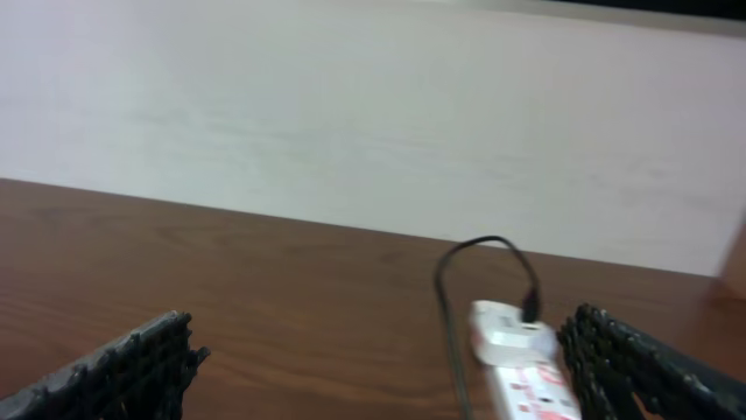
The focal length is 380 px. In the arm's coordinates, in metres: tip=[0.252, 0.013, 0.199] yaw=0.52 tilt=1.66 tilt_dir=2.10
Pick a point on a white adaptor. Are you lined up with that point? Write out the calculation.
White adaptor: pixel (514, 344)
Spot straight below the gripper: below the image
Error right in the image ≈ 0.147 m
Error up in the image ≈ 0.204 m
Image right, in the arm's axes = (cos(yaw), sin(yaw)) = (cos(0.52), sin(0.52)) = (0.868, 0.497)
Image up, in the arm's axes = (-sin(yaw), cos(yaw)) = (-0.497, 0.868)
Move = error right * image right + error up * image up = 0.147 * (0.868, 0.497) + 0.204 * (-0.497, 0.868) = (0.026, 0.250) m
Target = tip + move = (0.252, 0.013) + (0.026, 0.250) = (0.278, 0.263) m
Distance to move = sqrt(0.026^2 + 0.250^2) = 0.251 m
Lined up (within 0.02 m)? 0.251 >= 0.02, so no
